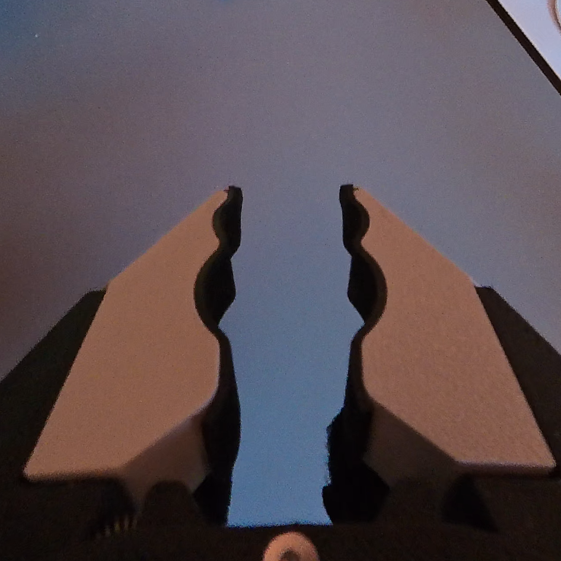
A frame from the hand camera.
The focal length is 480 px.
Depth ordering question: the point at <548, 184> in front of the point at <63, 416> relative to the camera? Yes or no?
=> No
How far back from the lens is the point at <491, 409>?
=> About 72 mm
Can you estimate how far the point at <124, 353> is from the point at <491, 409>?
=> About 59 mm
